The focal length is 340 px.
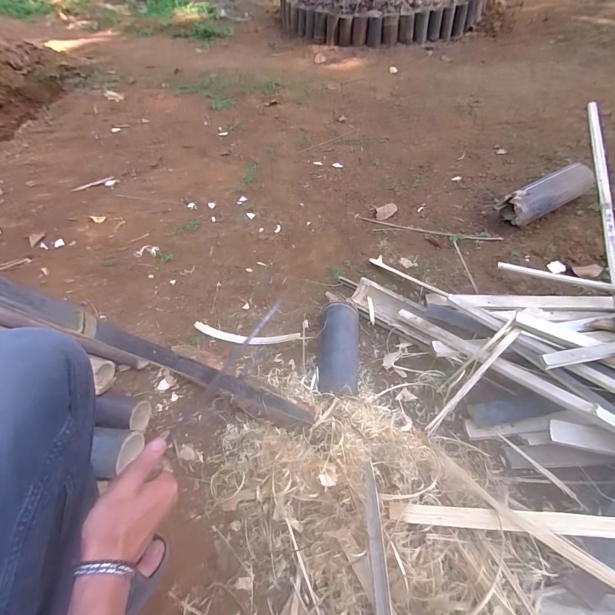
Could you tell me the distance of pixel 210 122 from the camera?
1577 millimetres

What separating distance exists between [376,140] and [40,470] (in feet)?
5.084

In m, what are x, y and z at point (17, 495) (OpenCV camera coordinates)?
(-0.282, 0.183, 0.332)

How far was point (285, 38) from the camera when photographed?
234.6 centimetres

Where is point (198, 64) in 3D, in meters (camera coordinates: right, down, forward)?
(-0.681, -1.516, 2.129)

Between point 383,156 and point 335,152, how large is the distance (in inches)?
7.76

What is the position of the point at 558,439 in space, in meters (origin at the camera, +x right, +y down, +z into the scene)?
(0.459, 0.242, 0.624)

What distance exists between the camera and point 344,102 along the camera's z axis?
1.683 m

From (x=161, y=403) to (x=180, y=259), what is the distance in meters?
0.457

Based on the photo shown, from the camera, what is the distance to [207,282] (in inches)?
37.82

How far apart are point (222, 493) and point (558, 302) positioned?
91.5cm

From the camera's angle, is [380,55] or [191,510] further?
[380,55]

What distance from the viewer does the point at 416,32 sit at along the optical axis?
2080 mm

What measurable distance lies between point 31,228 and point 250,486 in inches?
42.56

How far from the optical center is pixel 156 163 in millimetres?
1364

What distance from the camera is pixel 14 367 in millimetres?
356

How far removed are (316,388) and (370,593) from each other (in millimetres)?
336

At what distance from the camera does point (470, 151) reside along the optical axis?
4.497 feet

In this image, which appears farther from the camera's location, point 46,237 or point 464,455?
point 46,237

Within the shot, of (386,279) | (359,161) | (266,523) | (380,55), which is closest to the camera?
(266,523)

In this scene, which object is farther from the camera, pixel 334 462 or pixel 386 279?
pixel 386 279

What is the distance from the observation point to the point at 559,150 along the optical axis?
4.333 feet

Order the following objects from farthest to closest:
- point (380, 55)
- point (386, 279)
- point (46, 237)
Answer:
point (380, 55) > point (46, 237) > point (386, 279)
